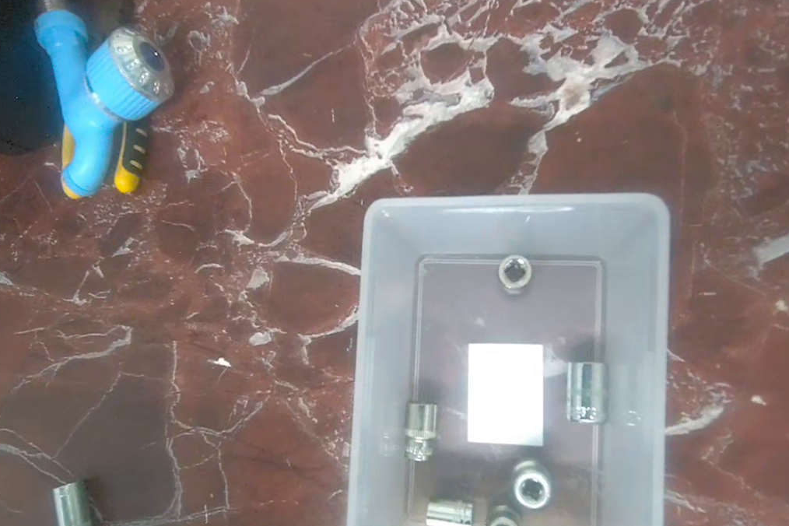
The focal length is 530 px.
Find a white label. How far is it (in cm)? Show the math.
Position in the image: (503, 363)
Opposite edges: (468, 394), (543, 395)
Size in pixels = √((543 - 468)² + (395 - 394)²) = 75 px
Physical size ≈ 3.6 cm
Distance = focal length · physical size / size in pixels = 530 · 3.6 / 75 = 25.4 cm
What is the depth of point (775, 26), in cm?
24.1
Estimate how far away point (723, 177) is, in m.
0.24
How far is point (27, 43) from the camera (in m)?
0.30
